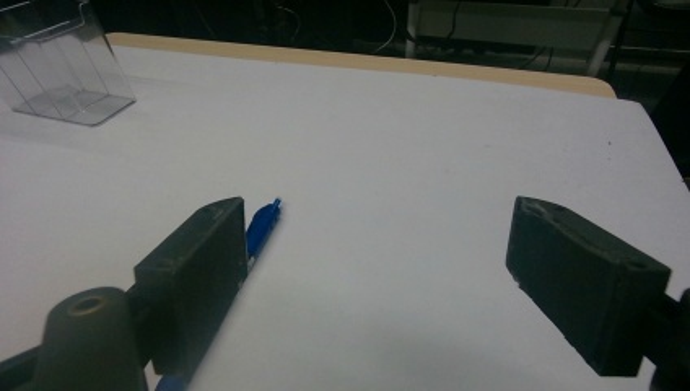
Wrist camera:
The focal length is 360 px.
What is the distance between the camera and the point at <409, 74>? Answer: Approximately 40.6 centimetres.
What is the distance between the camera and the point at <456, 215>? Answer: Approximately 24.2 centimetres.
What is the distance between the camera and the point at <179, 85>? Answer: Approximately 41.3 centimetres.
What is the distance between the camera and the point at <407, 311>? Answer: Approximately 19.3 centimetres.
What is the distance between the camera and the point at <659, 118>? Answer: Approximately 100.2 centimetres.
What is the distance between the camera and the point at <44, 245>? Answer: Approximately 23.9 centimetres.
